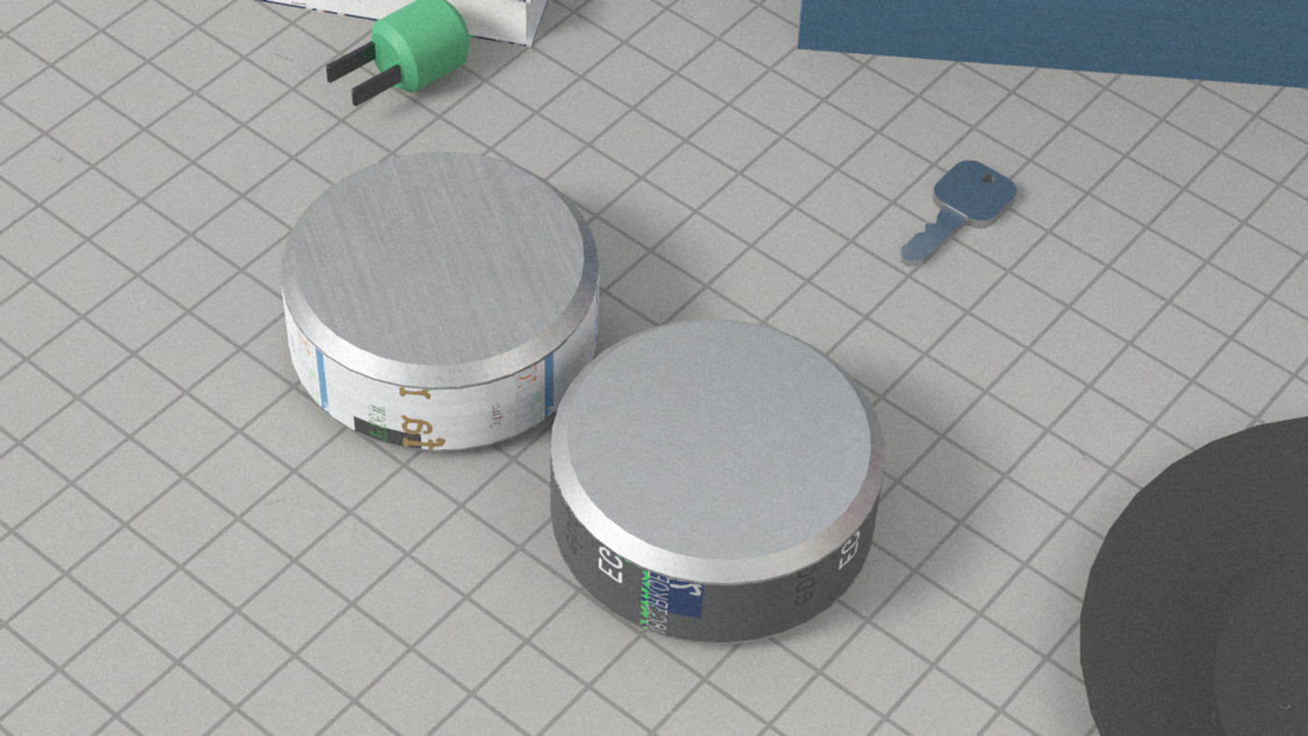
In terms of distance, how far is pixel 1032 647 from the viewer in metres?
0.644

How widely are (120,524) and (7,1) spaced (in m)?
0.209

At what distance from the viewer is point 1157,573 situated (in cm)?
64.4

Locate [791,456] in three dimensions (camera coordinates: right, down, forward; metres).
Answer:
(0.035, 0.022, 0.636)

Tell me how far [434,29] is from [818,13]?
0.117 metres

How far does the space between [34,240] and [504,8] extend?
0.158 m

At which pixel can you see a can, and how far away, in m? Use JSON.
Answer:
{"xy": [715, 480], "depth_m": 0.630}

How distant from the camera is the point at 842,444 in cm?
63.9

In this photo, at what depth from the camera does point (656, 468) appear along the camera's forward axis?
0.632m

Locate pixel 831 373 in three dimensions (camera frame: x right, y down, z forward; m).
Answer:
(0.046, 0.001, 0.654)

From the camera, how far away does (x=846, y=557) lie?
633 mm

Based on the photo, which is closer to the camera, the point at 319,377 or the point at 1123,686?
the point at 1123,686

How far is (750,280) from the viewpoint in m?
0.720

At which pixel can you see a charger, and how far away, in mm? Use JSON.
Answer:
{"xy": [407, 49], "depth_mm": 747}

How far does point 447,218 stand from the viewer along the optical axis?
684 mm

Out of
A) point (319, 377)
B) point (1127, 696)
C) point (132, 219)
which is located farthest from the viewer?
point (132, 219)

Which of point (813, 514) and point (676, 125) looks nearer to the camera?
point (813, 514)

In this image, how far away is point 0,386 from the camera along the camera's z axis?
687mm

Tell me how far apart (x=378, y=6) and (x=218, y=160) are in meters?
0.076
